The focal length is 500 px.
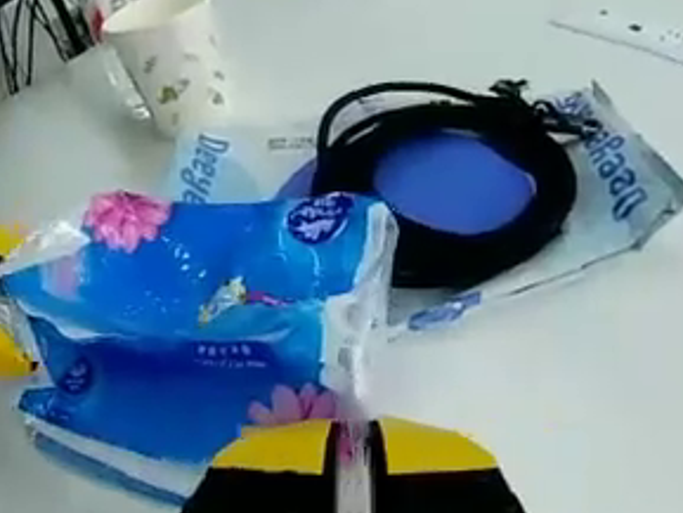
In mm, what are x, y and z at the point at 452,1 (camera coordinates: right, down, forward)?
(92, -206, 361)

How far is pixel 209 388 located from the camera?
0.134 meters

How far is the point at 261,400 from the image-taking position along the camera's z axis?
129mm

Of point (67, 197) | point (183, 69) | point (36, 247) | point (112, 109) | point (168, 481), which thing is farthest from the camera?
point (112, 109)

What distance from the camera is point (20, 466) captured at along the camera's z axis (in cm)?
15.4

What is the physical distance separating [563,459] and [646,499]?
0.029 metres

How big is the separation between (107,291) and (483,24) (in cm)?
30.1

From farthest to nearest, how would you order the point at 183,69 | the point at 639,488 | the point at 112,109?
the point at 112,109 → the point at 183,69 → the point at 639,488

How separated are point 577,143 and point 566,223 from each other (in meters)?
0.046

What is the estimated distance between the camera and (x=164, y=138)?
0.299 metres

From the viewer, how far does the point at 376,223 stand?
0.484 feet

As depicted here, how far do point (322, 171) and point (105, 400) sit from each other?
12.4 centimetres

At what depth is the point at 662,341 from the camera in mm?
137

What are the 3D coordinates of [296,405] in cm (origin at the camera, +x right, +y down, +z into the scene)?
(-1.1, 3.9, 12.5)

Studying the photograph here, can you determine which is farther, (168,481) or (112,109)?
(112,109)

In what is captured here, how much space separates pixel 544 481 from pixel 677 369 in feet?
0.183

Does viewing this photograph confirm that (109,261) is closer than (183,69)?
Yes

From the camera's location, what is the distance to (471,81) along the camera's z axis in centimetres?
26.6

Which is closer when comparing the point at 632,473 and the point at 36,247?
the point at 632,473

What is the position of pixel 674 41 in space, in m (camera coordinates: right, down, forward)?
(0.222, -0.135, 0.253)

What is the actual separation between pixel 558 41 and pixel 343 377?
273 mm

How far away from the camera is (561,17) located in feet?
0.997

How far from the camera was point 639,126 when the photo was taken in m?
0.209
